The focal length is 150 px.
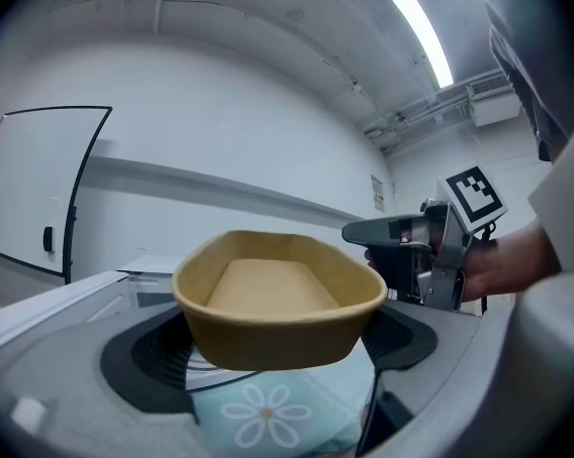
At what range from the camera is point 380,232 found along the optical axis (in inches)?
6.56

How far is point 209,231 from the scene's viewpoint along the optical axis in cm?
95.5

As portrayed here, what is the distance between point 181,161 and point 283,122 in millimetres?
969

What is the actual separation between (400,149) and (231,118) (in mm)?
3065

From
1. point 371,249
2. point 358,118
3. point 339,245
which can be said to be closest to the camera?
point 371,249

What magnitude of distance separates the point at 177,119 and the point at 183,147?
234 mm

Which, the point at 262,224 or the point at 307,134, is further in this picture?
the point at 307,134

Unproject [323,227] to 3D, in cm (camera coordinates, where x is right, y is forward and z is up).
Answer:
(38.9, 159.0, 1.6)

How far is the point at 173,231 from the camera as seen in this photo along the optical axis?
2.686 feet

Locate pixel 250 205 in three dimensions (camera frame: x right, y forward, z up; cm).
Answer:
(-28.3, 114.1, 18.3)

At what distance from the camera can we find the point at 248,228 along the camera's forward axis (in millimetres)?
1114

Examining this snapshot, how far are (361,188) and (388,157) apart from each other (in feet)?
5.175

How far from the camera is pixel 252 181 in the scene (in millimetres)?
1020

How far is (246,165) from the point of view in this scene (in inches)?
39.57

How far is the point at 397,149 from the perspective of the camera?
2.434 m

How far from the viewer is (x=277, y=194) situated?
1.171m

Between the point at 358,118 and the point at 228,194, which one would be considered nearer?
the point at 228,194
